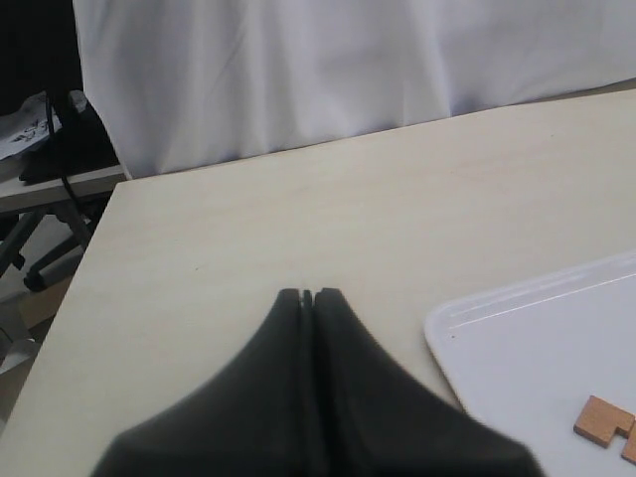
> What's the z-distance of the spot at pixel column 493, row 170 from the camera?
Estimated at 57.2 centimeters.
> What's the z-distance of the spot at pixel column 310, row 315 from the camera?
Estimated at 10.5 centimeters.
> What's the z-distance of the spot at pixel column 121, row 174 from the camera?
Estimated at 72.6 centimeters.
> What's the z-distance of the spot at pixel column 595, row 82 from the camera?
Estimated at 71.0 centimeters.
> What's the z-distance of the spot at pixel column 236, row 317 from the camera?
Estimated at 39.8 centimeters.
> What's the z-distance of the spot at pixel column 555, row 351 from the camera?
Estimated at 34.1 centimeters.
